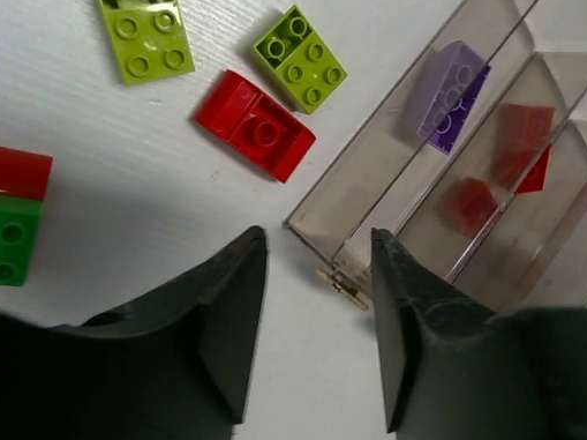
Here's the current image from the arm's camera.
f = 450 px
how far apart the small dark green lego seen at (5, 220) and the purple lego seen at (449, 90)
Options: 236 millimeters | 1089 millimeters | 507 millimeters
Answer:
236 millimeters
20 millimeters of clearance, enough for the purple lego seen at (449, 90)?
Options: Yes | No
Answer:
No
Find the depth of the purple lego seen at (449, 90).
Options: 279 millimeters | 659 millimeters | 182 millimeters | 429 millimeters
Answer:
279 millimeters
